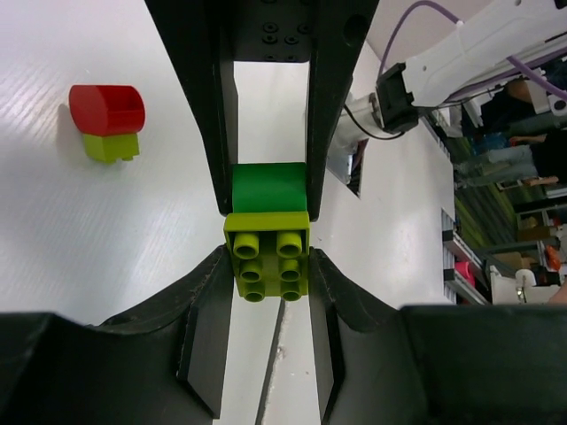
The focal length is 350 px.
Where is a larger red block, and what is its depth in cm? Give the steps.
Position in the image: (103, 110)
Endpoints: (107, 85), (107, 135)
Size in pixels = 135 − 85 = 50 px
True size ≈ 3.8 cm
Distance = focal length × true size ÷ size in pixels = 350 × 3.8 ÷ 50 = 26.6 cm
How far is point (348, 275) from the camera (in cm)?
54.0
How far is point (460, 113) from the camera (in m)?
1.43
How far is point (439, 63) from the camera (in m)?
0.42
